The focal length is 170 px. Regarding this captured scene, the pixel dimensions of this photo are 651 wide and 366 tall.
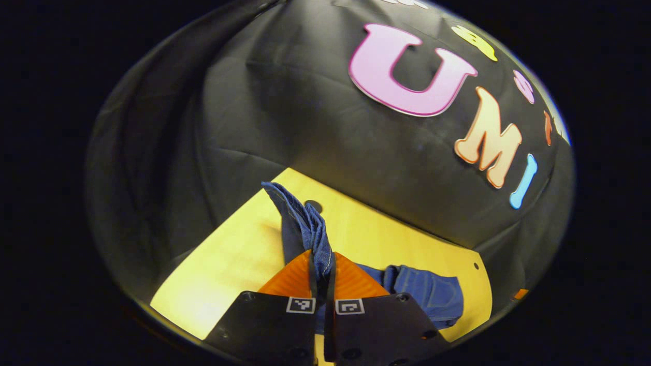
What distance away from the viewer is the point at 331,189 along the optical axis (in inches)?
22.05

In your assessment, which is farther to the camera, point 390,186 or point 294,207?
point 390,186

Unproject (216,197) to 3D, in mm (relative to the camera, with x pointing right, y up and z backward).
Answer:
(-494, -72, -630)

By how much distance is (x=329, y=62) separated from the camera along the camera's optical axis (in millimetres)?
331

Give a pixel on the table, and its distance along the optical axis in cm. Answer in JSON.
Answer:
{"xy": [229, 255], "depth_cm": 22.7}

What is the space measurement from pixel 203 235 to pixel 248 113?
2.238ft

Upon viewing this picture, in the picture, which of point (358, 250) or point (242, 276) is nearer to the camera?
point (242, 276)

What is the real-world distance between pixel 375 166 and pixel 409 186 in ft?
0.41

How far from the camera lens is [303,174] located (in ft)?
1.87

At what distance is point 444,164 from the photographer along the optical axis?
0.38 m

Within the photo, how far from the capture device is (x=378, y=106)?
36.5 centimetres

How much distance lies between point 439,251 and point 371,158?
48.3 cm

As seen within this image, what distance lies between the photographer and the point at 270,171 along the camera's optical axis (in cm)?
58.1

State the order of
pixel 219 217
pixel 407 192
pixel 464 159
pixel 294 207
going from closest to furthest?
pixel 294 207
pixel 464 159
pixel 407 192
pixel 219 217

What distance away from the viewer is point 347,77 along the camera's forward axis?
1.136ft

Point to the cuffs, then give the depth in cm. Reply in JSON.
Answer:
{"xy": [301, 219], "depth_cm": 17.8}

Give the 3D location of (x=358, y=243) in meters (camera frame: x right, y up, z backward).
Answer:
(0.083, -0.174, -0.392)

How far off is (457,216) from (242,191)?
33.44 inches

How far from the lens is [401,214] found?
52.0 cm
